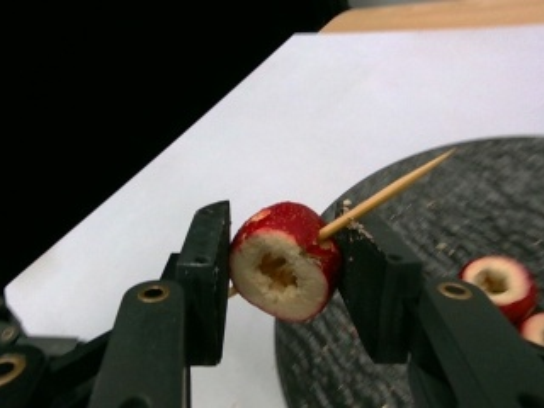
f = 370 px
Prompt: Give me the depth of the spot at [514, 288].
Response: 16.1cm

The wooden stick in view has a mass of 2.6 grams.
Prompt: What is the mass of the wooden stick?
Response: 2.6 grams

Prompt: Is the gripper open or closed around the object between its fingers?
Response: closed

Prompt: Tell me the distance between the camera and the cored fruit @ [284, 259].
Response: 9.0cm

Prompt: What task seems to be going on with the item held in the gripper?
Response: skewering cored fruit

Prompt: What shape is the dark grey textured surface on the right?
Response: round

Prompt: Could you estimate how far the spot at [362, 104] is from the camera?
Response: 35.2cm

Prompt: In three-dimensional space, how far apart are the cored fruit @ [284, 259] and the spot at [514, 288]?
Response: 12.5cm

